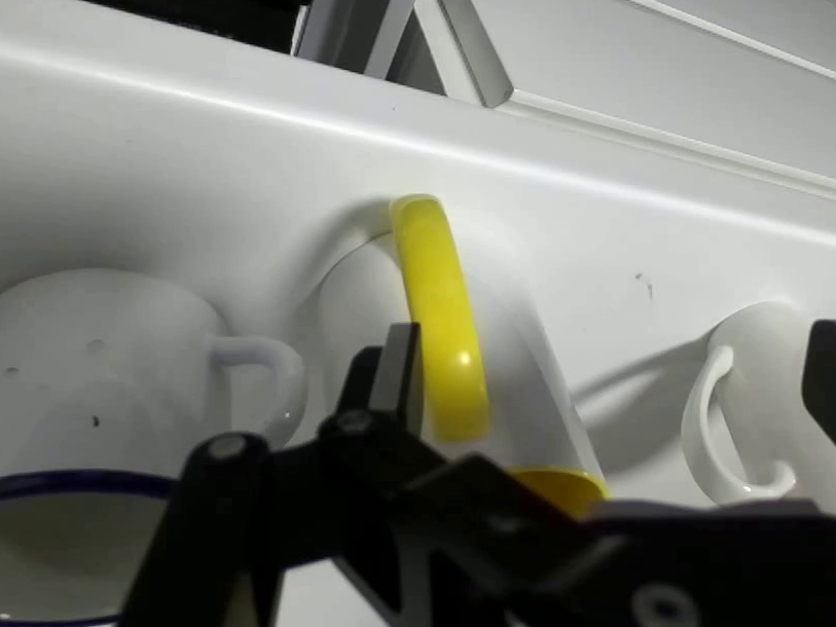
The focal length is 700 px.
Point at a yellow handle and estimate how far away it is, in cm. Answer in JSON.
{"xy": [422, 234], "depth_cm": 19.1}
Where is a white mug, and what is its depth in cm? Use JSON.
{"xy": [106, 358], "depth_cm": 20.0}
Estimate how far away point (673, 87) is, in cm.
37.4
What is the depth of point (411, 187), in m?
0.232
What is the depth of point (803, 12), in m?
0.705
